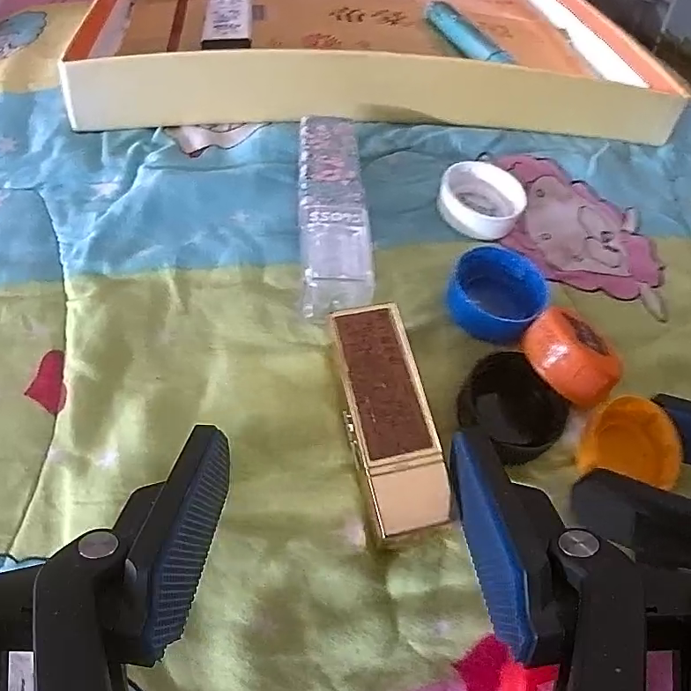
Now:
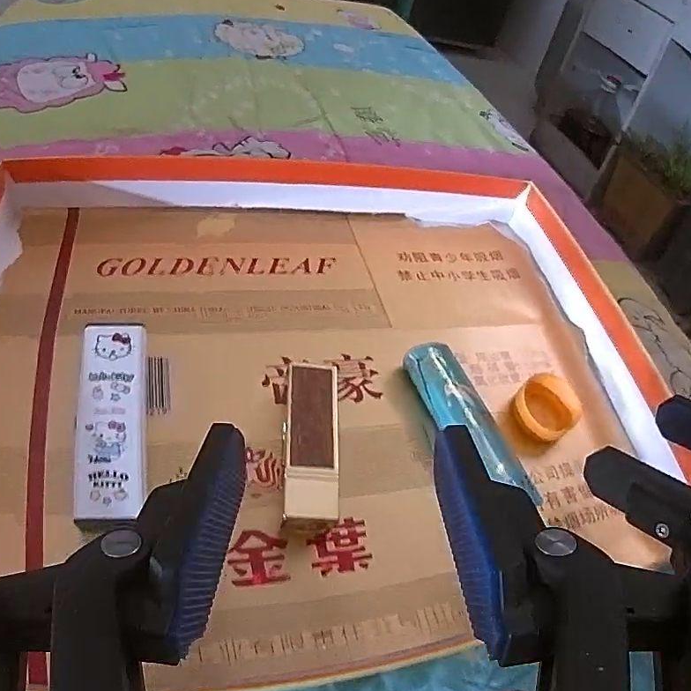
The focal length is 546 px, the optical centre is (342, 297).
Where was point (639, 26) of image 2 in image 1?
out of view
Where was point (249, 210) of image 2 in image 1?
out of view
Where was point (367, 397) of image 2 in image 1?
[401, 25]
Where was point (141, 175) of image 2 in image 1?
out of view
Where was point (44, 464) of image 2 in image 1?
[180, 39]
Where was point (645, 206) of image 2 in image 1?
hidden
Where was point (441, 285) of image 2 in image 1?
out of view
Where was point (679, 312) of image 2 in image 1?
out of view
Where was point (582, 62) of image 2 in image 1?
out of view
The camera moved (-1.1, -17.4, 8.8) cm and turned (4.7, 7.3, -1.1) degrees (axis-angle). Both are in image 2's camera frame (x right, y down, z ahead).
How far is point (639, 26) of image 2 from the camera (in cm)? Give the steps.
Same point in image 1: out of view, so can't triangulate
Depth ≈ 117.4 cm
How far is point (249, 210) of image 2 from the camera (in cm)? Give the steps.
Same point in image 1: out of view, so can't triangulate
Depth ≈ 28.3 cm
